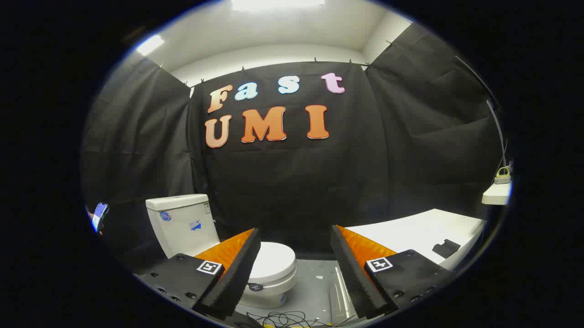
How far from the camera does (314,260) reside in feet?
4.213

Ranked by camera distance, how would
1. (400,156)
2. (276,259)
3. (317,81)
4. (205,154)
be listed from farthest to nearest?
(205,154) > (317,81) > (400,156) > (276,259)

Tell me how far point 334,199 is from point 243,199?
847 millimetres

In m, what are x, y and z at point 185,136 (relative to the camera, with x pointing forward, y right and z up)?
(1.442, -1.416, 0.435)

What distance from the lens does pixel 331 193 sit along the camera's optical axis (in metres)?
1.196

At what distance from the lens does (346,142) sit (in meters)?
1.165

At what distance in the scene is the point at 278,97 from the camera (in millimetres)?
1263

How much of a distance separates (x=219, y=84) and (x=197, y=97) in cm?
37.5

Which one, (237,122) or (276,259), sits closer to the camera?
(276,259)

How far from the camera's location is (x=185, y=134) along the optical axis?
1.435 meters

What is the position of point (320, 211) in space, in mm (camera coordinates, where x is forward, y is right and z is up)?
(1218, 212, -448)

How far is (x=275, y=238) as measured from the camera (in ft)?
4.275

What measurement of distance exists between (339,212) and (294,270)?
784 millimetres

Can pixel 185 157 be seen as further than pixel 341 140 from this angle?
Yes

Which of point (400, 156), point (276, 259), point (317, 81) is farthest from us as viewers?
point (317, 81)

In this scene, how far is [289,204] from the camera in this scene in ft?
4.137

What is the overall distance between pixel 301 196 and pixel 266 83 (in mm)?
1355

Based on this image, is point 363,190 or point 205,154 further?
point 205,154

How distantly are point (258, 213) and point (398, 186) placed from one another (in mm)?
1326

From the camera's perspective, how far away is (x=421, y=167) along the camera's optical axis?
3.143ft

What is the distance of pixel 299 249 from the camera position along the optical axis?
1270 mm

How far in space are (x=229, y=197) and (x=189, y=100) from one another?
1676mm

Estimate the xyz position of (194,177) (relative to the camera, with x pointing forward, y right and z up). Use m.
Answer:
(1.438, -1.216, -0.150)
